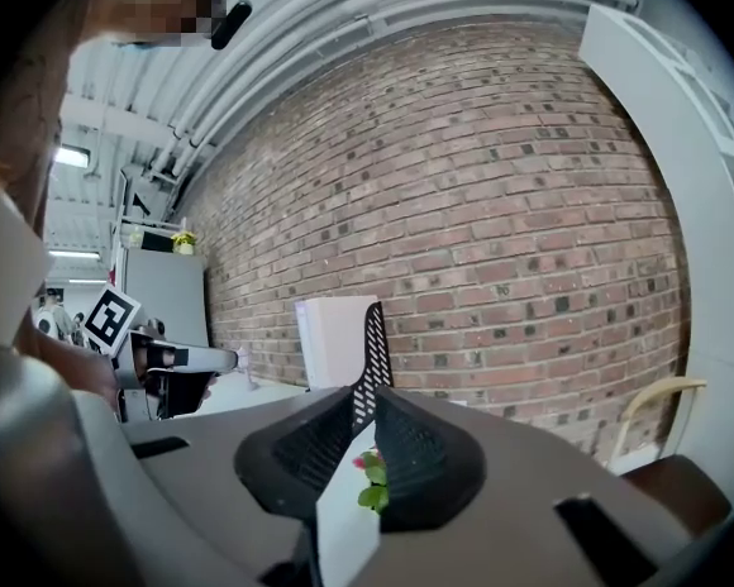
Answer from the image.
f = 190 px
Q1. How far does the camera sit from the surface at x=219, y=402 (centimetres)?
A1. around 57.9 centimetres

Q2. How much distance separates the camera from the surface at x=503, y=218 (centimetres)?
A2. around 44.6 centimetres

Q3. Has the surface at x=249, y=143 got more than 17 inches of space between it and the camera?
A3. yes

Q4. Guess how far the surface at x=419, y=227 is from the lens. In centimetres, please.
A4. around 54.8 centimetres

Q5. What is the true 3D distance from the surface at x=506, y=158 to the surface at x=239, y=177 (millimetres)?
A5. around 1431 millimetres

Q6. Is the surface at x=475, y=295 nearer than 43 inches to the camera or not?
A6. yes

